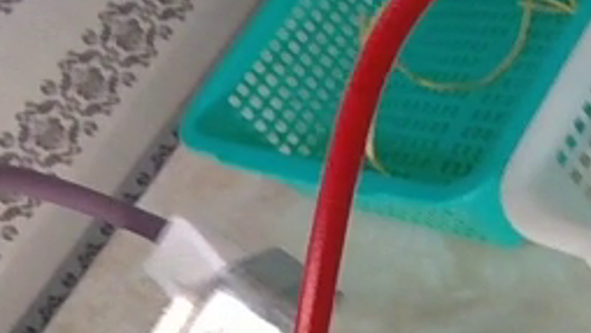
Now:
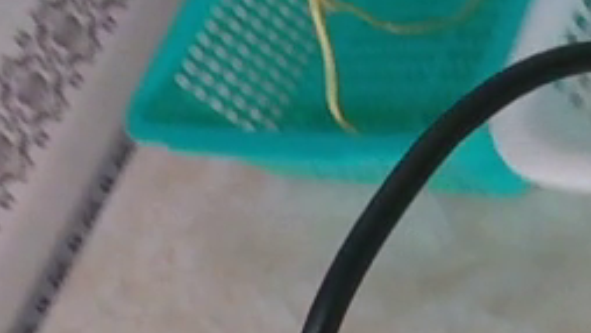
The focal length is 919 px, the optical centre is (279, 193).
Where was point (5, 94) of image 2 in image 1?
[66, 84]
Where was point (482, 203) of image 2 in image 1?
[482, 249]
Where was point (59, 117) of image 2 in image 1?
[109, 111]
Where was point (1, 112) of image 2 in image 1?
[59, 100]
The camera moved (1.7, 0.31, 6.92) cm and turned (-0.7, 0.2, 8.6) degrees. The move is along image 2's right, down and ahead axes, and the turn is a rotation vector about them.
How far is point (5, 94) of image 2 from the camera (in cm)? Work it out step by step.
In image 1: (66, 84)
Lens distortion: small
Corrected for the turn = (66, 84) rotated by (0.7, -0.2, -8.6) degrees = (48, 106)
Shift in x = 48 − 5 = 43 px
Pixels from centre = 48 − 279 = -231 px
Depth = (focal length × move right − pixels from centre × move ahead) / shift = (919 × 1.7 − (-231) × 6.92) / 43 = (1562.3 − (-1598.52)) / 43 = 3160.82 / 43 = 73.5 cm
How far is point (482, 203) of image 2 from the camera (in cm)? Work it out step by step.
In image 1: (482, 249)
Lens distortion: small
Corrected for the turn = (482, 249) rotated by (0.7, -0.2, -8.6) degrees = (484, 207)
Shift in y = 207 − 203 = 4 px, too small to triangulate
Depth ≈ 49.1 cm
